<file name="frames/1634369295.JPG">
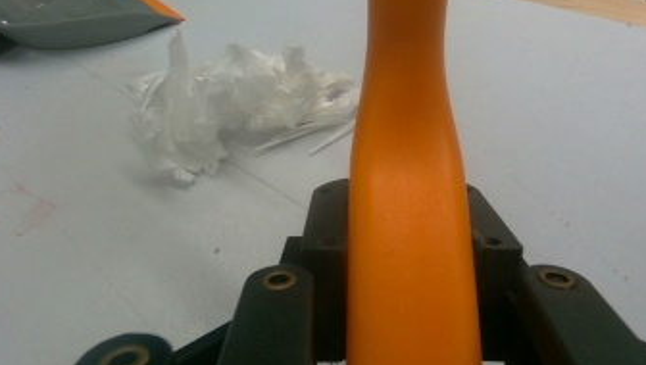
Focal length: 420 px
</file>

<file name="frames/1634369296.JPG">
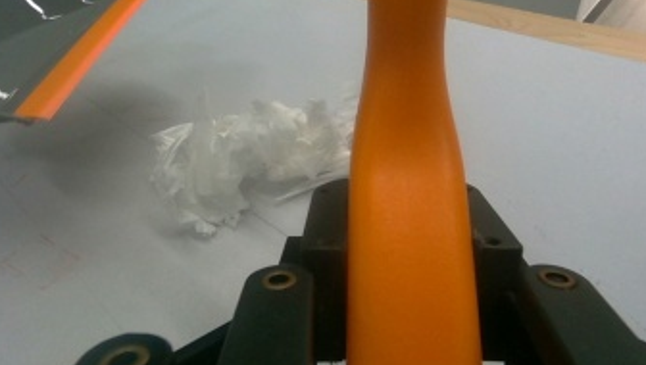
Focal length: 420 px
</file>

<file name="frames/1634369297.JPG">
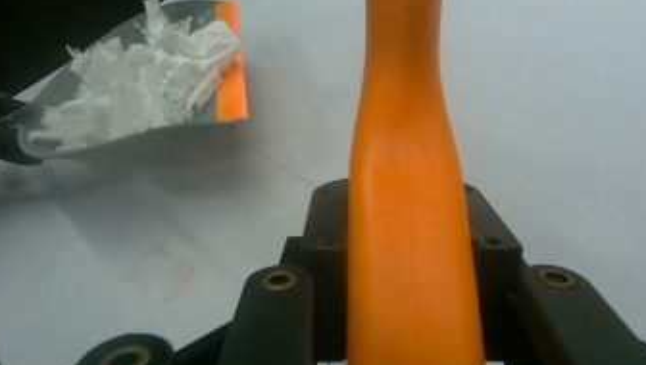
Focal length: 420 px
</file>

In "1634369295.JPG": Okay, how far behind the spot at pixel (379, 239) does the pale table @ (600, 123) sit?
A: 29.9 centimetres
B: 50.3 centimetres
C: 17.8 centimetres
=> C
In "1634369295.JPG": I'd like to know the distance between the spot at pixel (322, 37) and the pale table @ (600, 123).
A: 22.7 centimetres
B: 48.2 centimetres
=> A
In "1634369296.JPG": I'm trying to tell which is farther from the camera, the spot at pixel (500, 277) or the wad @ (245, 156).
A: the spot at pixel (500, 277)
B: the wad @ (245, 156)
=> B
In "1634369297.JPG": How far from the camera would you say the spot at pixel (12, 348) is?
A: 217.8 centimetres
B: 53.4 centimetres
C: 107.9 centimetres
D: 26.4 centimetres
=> D
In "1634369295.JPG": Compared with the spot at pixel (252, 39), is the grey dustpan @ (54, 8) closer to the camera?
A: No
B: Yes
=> A
